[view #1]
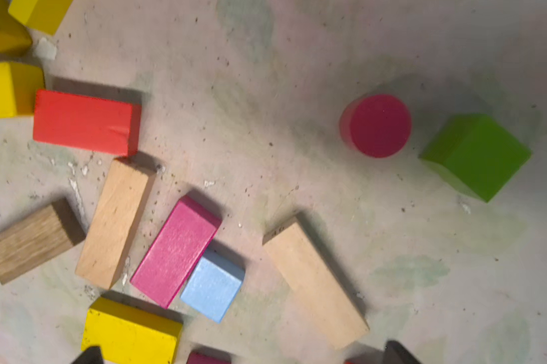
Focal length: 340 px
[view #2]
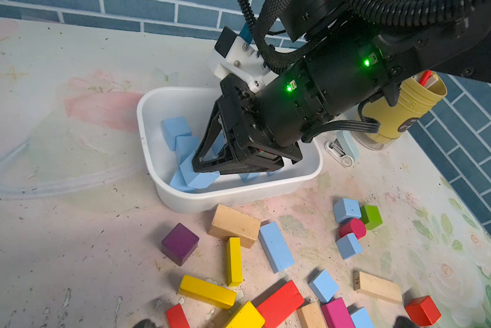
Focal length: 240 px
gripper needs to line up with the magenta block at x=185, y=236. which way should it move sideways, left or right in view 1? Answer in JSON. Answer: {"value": "left"}
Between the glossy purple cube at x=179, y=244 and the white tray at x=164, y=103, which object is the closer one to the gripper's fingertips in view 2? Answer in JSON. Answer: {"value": "glossy purple cube"}
